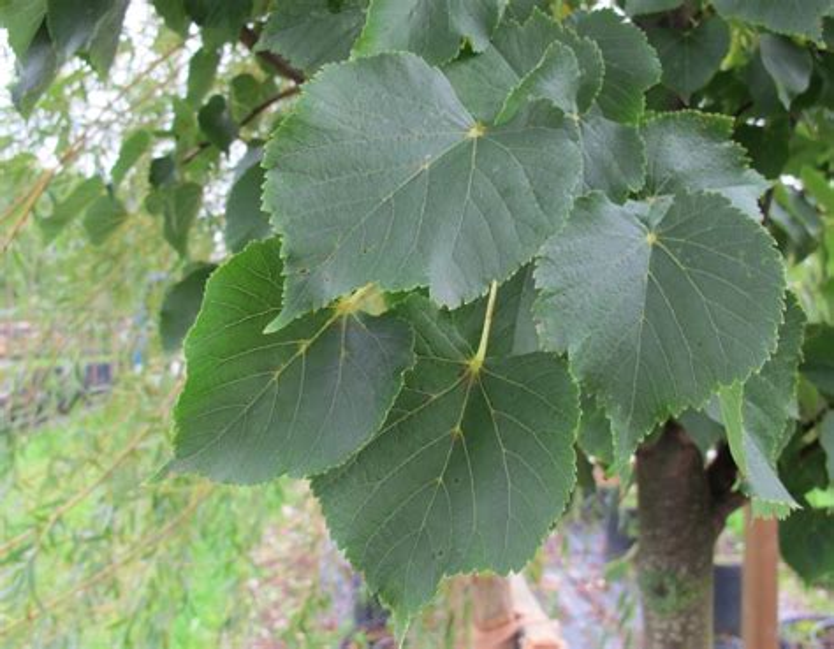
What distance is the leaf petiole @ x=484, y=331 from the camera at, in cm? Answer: 53.7 cm.
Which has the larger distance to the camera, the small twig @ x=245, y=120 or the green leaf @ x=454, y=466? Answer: The small twig.
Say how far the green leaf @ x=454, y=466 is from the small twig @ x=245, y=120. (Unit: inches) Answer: 13.7 in.
